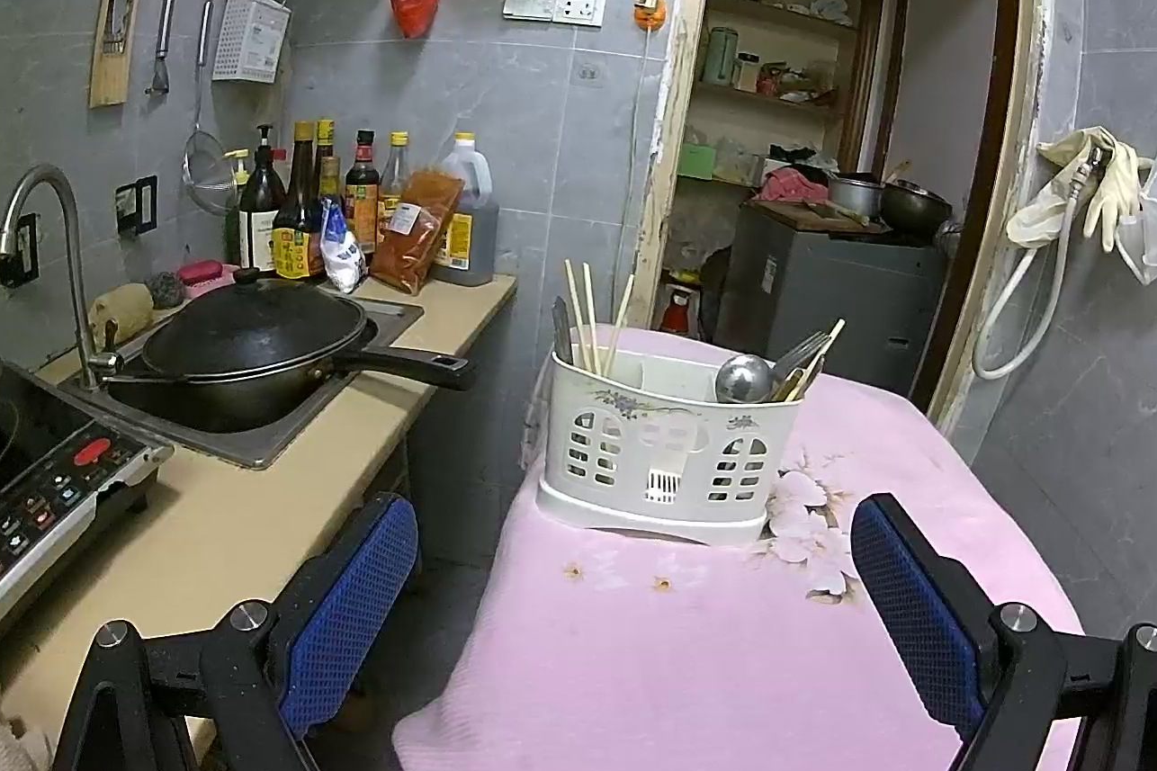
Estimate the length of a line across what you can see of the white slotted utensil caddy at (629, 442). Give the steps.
Real size ≈ 17.7 cm
Edges: (547, 431), (780, 463)
Size in pixels = sqrt((780 - 547)^2 + (463 - 431)^2) = 235 px
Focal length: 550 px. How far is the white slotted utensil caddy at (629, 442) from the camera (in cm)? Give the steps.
Depth = focal length * real size / size in pixels = 550 * 17.7 / 235 = 41.4 cm
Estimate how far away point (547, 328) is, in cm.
102.6
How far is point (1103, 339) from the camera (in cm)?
72.8
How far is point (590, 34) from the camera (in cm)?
82.8
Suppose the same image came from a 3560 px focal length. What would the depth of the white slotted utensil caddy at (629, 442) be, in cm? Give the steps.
Depth = focal length * real size / size in pixels = 3560 * 17.7 / 235 = 268.1 cm
